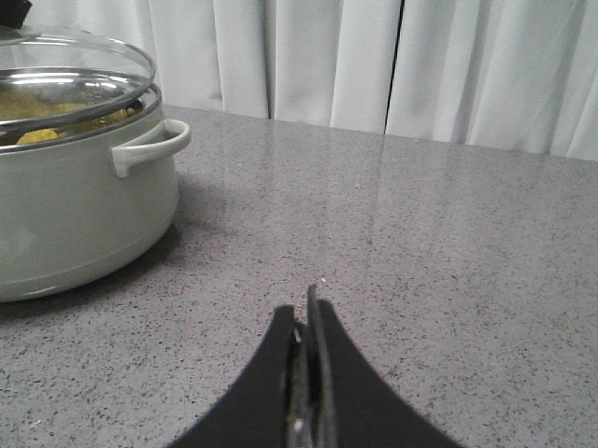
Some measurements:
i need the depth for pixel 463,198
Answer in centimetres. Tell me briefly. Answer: From where the picture was taken, pixel 463,198 is about 55.4 centimetres away.
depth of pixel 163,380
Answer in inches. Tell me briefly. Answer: Pixel 163,380 appears at a camera distance of 12.1 inches.
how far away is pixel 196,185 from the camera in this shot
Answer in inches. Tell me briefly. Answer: The camera is separated from pixel 196,185 by 22.0 inches.
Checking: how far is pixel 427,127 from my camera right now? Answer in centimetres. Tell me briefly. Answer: Pixel 427,127 appears at a camera distance of 72.2 centimetres.
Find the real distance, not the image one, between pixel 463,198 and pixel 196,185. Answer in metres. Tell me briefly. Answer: distance from pixel 463,198 to pixel 196,185 is roughly 0.322 metres
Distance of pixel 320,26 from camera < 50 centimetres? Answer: No
